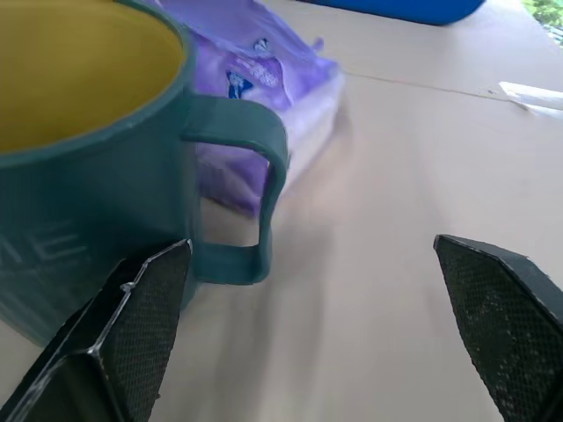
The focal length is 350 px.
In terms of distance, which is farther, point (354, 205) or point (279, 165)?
point (354, 205)

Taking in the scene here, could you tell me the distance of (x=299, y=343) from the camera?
128 millimetres

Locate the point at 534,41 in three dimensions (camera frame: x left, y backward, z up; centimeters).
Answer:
(-31.0, -41.3, 20.4)

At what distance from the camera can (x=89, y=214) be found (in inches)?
2.78

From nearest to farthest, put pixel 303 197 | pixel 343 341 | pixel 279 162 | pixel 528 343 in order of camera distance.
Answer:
pixel 528 343 → pixel 279 162 → pixel 343 341 → pixel 303 197

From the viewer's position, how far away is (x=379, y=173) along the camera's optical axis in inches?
8.01

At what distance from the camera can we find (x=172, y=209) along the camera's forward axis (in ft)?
0.299

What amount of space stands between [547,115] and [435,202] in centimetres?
18.6

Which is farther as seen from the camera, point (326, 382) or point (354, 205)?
point (354, 205)

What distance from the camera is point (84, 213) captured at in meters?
0.070

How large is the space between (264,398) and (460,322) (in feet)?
0.218

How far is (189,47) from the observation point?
0.080m

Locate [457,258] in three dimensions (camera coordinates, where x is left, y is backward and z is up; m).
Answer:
(-0.047, -0.089, -0.012)

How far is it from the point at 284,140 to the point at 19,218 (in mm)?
63

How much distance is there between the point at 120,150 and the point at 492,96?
1.091 feet

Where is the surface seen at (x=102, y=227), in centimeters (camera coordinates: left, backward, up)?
(3.8, -7.5, -0.4)

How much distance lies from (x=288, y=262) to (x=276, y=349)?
3.8cm

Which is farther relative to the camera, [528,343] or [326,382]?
[326,382]

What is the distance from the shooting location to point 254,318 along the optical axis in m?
0.132

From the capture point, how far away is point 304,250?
0.516 feet

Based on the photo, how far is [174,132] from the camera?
0.077m

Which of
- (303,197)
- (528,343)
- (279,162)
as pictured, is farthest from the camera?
(303,197)

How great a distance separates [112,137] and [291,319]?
0.317 feet
